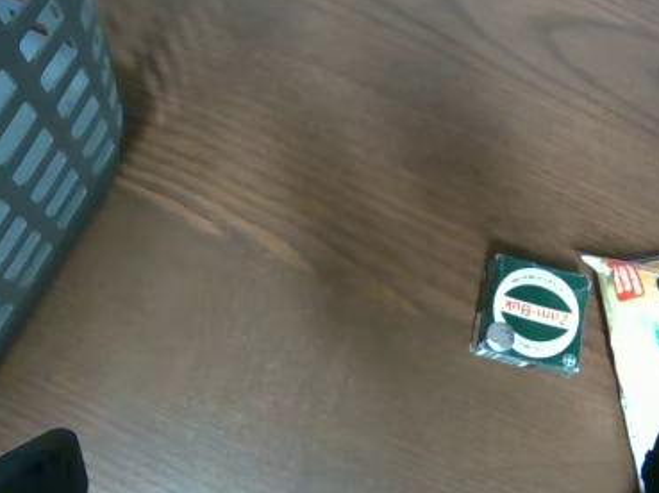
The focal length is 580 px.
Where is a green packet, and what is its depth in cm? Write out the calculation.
Position in the image: (531, 295)
Edge pixels: (479, 304), (582, 325)
Size in pixels = sqrt((582 - 479)**2 + (325 - 304)**2) = 105 px
Real size ~ 6.5 cm
Depth = focal length * real size / size in pixels = 580 * 6.5 / 105 = 35.9 cm
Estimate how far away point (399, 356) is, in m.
0.37
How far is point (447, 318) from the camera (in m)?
0.38
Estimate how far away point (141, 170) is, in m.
0.38
